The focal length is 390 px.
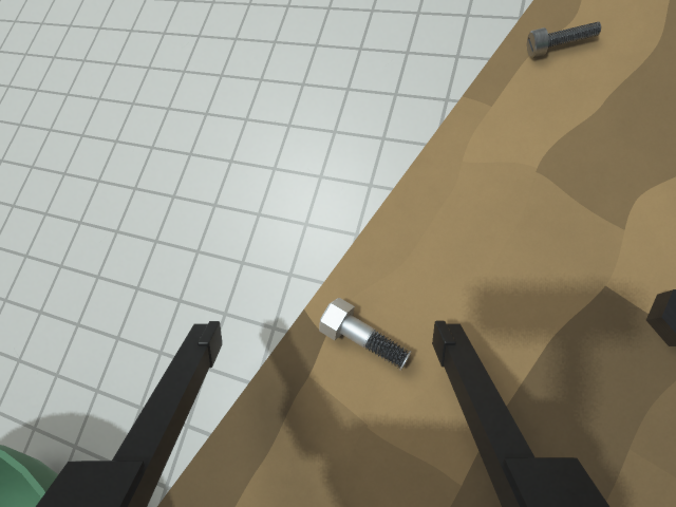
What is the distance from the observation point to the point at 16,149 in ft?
1.034

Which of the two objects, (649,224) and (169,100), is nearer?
(649,224)

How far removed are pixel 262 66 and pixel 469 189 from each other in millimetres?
177

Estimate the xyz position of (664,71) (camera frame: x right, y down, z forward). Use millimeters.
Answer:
(190, -106, 226)

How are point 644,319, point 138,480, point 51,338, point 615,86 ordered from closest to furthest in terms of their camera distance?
point 138,480 < point 644,319 < point 615,86 < point 51,338

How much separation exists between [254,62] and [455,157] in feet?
0.548

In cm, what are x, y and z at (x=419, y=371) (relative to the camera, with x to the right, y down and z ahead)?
(4.4, 6.3, 20.9)

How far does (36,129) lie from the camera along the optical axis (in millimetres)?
317

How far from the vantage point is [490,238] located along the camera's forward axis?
0.722 ft

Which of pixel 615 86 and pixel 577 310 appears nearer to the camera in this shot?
pixel 577 310

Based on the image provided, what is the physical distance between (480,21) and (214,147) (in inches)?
7.87

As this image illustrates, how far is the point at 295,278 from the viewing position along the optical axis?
237 mm

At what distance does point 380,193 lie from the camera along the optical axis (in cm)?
24.1

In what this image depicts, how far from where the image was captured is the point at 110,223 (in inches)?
10.88

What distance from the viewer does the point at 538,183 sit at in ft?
0.732

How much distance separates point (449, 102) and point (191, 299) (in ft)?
0.678

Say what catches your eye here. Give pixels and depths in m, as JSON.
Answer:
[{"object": "bolt", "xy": [359, 333], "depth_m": 0.205}]

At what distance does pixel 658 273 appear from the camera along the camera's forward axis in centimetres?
19.9
